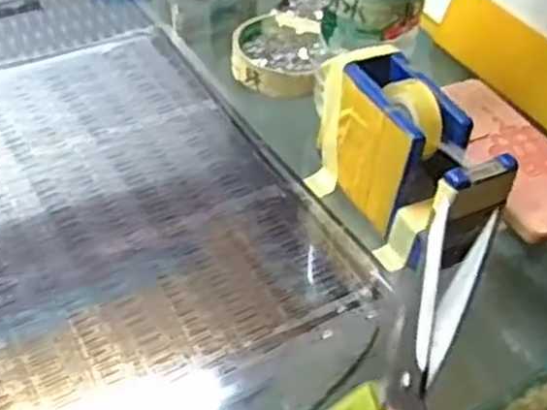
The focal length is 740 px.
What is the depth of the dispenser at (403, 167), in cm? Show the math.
Opposite edges: (319, 68), (482, 226)
True span ≈ 14.1 cm
Apparent span = sqrt((482 - 319)^2 + (226 - 68)^2) = 227 px
Distance from the camera = focal length * true span / apparent span = 740 * 14.1 / 227 = 46.0 cm
